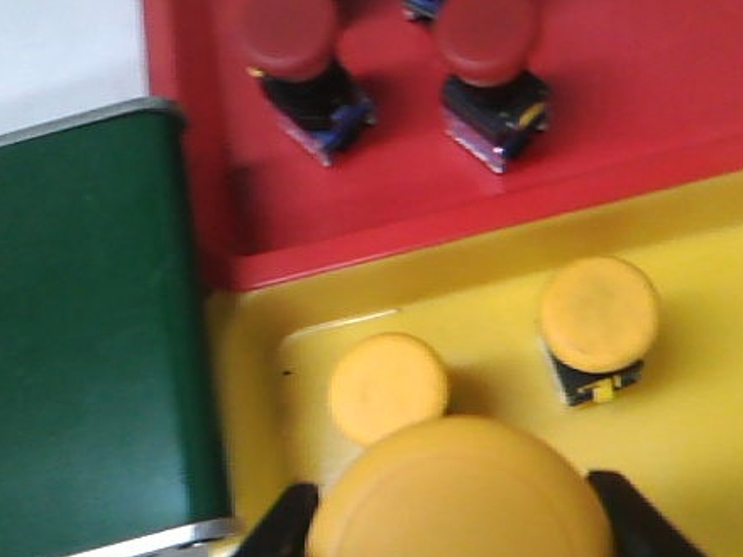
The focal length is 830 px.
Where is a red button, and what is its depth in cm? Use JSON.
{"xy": [488, 22], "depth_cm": 28.9}
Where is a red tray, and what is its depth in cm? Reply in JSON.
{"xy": [701, 55], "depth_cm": 36.1}
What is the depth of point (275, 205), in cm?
35.9
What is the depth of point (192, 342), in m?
0.280
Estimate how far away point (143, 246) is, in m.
0.288
